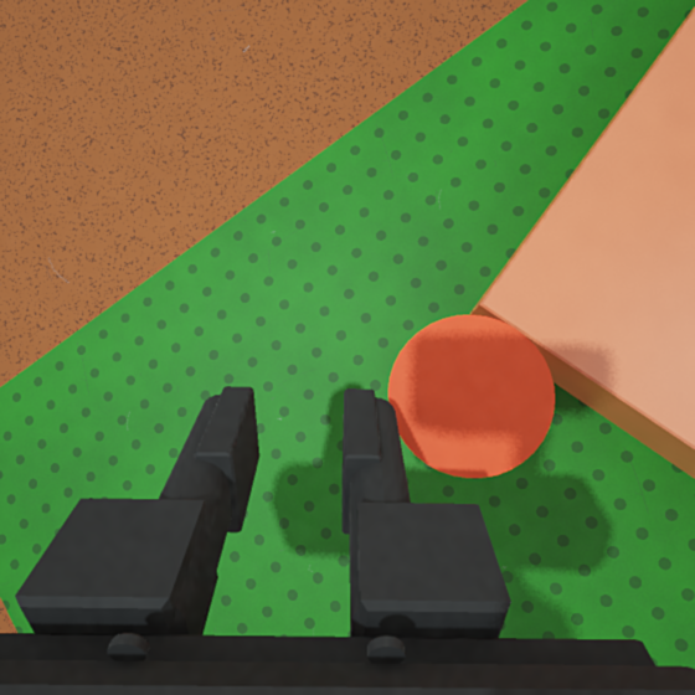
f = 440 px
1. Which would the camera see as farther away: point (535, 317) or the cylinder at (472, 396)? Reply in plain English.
Point (535, 317), I'd say.
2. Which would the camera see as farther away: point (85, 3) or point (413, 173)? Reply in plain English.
Point (85, 3), I'd say.
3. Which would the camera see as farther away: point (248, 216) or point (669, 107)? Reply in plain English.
Point (248, 216), I'd say.
